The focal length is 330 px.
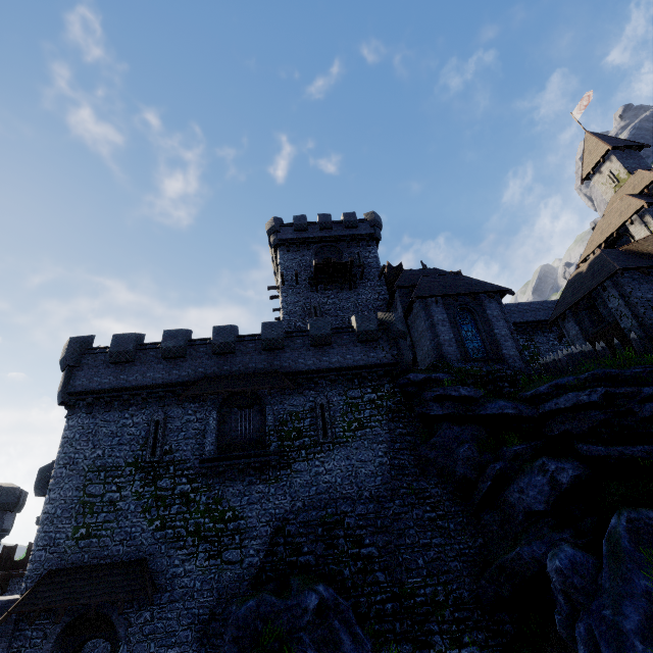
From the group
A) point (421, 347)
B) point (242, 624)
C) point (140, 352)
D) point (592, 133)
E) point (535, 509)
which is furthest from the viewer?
point (592, 133)

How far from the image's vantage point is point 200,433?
18.3 m

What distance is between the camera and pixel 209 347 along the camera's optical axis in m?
20.3

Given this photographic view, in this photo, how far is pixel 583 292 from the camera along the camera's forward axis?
75.8 feet

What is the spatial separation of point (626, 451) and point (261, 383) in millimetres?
17094

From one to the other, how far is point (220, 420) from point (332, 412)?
649cm

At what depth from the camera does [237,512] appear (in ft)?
54.1

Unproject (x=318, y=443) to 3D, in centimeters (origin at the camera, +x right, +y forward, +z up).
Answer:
(-43, 1814, -649)

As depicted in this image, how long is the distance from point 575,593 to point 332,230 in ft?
98.1

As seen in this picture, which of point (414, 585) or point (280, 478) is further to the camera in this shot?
point (280, 478)

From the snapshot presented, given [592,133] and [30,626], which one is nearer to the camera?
[30,626]

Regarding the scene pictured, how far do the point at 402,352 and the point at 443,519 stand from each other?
9.03m

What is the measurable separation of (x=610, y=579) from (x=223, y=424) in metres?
17.1

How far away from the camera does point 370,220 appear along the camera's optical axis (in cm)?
3338

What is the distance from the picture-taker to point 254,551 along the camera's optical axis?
1574 cm

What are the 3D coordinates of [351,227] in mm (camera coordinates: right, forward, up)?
(2517, 32875, 10017)

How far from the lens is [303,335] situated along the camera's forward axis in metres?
20.9

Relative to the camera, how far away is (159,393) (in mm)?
18969

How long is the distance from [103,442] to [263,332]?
10.5m

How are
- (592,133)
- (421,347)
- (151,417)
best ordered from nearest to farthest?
(151,417)
(421,347)
(592,133)

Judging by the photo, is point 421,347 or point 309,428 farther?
point 421,347

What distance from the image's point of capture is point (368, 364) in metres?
20.1

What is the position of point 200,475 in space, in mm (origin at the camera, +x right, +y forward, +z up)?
(-6651, 17234, -7890)
